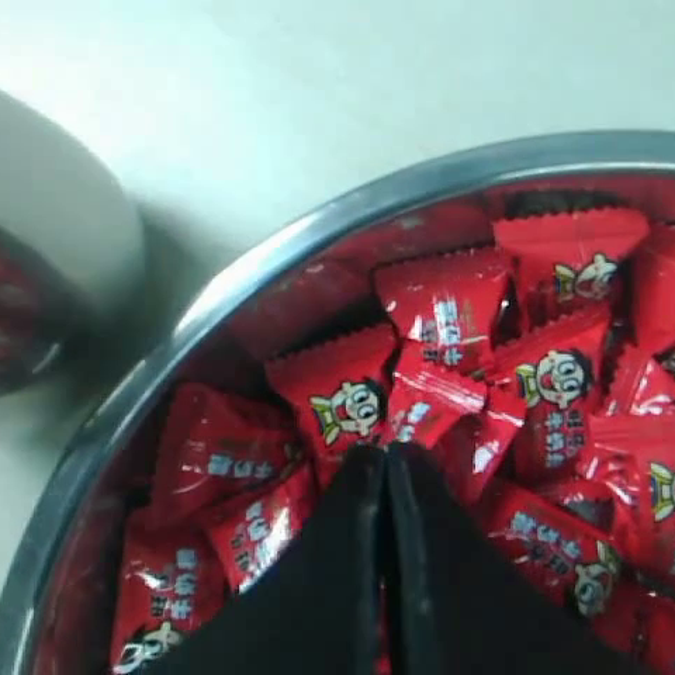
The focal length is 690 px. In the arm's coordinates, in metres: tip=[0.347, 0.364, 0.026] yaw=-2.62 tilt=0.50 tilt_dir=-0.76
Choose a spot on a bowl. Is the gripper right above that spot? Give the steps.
Bowl: at (300, 288)
Where the gripper would land: (412, 468)
Offset right in the picture ≈ -0.020 m
Offset up in the picture ≈ 0.037 m
Picture right, in the arm's axes = (cos(yaw), sin(yaw)) = (cos(-2.62), sin(-2.62)) = (-0.867, -0.498)
Picture up, in the arm's axes = (-sin(yaw), cos(yaw)) = (0.498, -0.867)
Move = offset right × picture right + offset up × picture up = -0.020 × (-0.867, -0.498) + 0.037 × (0.498, -0.867) = (0.036, -0.022) m
Goal = tip + move = (0.347, 0.364) + (0.036, -0.022) = (0.383, 0.342) m
Distance to move = √(0.036² + (-0.022)²) = 0.042 m
Lined up (within 0.02 m)? 0.042 ≥ 0.02, so no
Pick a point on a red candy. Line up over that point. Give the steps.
Red candy: at (443, 298)
Where the gripper would land: (412, 468)
Offset right in the picture ≈ 0.008 m
Offset up in the picture ≈ 0.037 m
Picture right, in the arm's axes = (cos(yaw), sin(yaw)) = (cos(-2.62), sin(-2.62)) = (-0.867, -0.498)
Picture up, in the arm's axes = (-sin(yaw), cos(yaw)) = (0.498, -0.867)
Move = offset right × picture right + offset up × picture up = 0.008 × (-0.867, -0.498) + 0.037 × (0.498, -0.867) = (0.011, -0.036) m
Goal = tip + move = (0.347, 0.364) + (0.011, -0.036) = (0.358, 0.328) m
Distance to move = √(0.011² + (-0.036)²) = 0.038 m
Lined up to begin with (within 0.02 m)? 0.038 ≥ 0.02, so no
